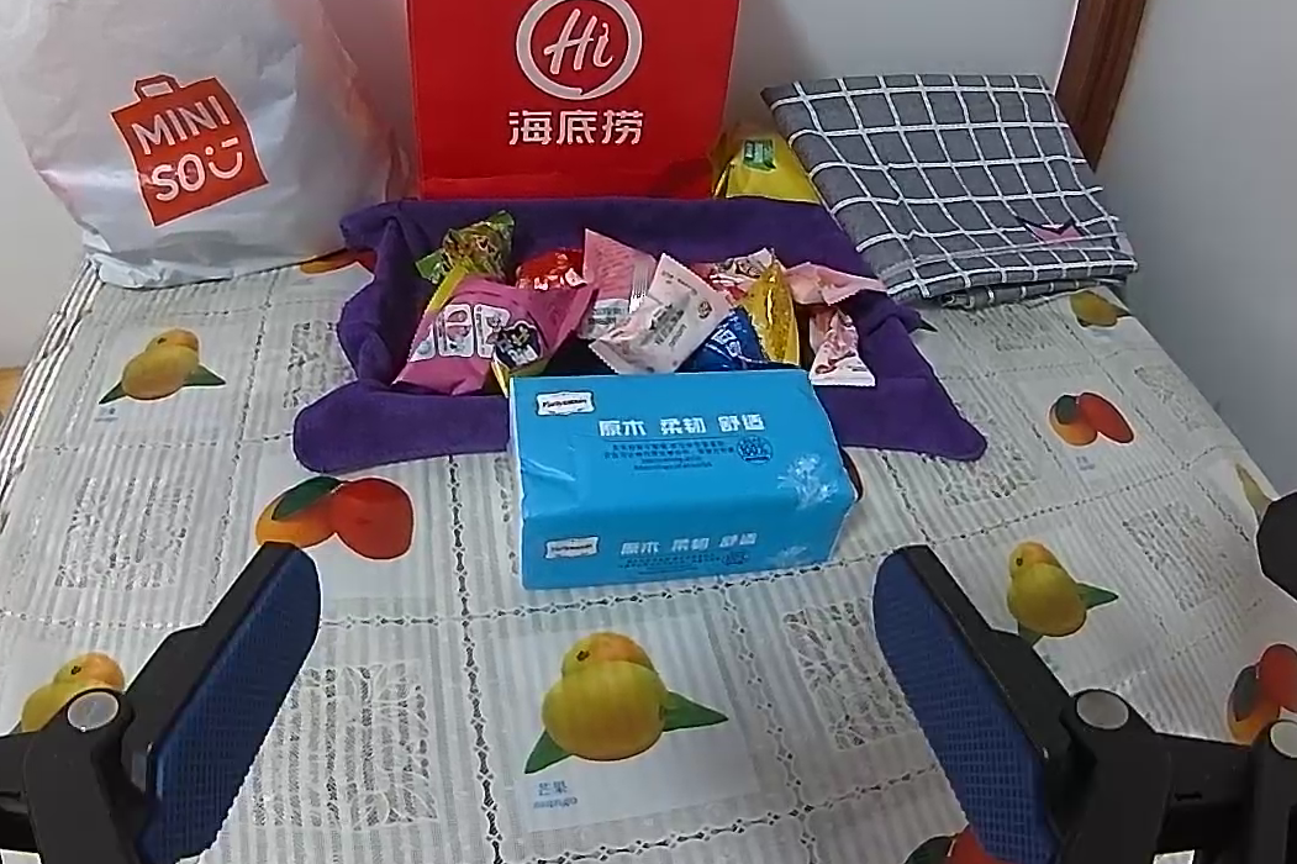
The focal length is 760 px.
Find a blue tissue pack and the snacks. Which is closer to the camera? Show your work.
Blue tissue pack: pixel (684, 495), depth ≈ 32.1 cm
Snacks: pixel (610, 310), depth ≈ 44.0 cm
Compare the depths: 32.1 < 44.0
Closer to the camera: blue tissue pack
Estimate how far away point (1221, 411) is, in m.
0.574
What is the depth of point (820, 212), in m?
0.562
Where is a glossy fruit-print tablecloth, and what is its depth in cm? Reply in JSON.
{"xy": [411, 674], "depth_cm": 30.3}
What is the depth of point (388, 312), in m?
0.443
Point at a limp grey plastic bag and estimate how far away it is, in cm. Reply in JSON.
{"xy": [164, 69], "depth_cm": 39.1}
